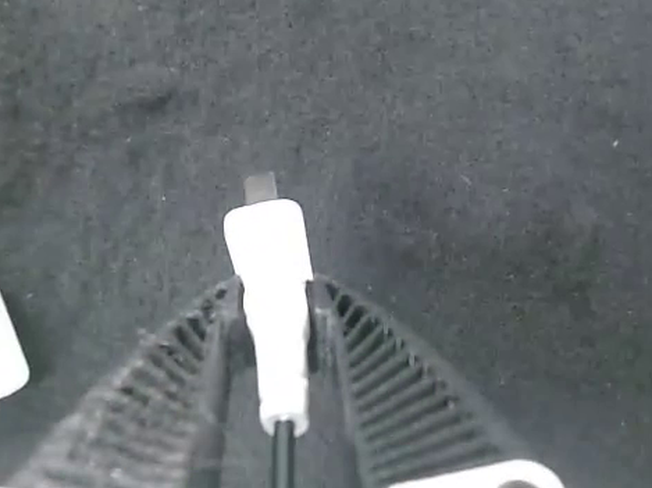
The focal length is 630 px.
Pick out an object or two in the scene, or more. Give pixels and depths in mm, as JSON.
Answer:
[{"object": "white two-prong plug", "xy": [267, 242], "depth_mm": 128}]

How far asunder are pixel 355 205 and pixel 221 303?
0.064 metres

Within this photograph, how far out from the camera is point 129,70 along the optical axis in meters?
0.173

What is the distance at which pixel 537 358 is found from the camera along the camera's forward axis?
0.171 meters

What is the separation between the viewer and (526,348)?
17.1cm

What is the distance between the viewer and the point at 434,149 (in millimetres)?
175

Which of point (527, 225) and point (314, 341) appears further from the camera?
point (527, 225)

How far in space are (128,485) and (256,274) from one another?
2.11 inches

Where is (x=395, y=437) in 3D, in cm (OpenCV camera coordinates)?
(0.9, 2.6, 8.7)

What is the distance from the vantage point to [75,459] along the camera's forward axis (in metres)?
0.083

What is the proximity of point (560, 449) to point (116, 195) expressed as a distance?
13.6 centimetres

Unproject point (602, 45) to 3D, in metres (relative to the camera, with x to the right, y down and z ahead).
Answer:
(0.079, -0.057, 0.179)

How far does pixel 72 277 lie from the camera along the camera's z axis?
0.169 meters

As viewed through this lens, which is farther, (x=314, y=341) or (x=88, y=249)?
(x=88, y=249)

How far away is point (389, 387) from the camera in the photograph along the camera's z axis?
0.318ft

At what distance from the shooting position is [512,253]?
173mm

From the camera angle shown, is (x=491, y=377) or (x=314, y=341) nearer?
(x=314, y=341)
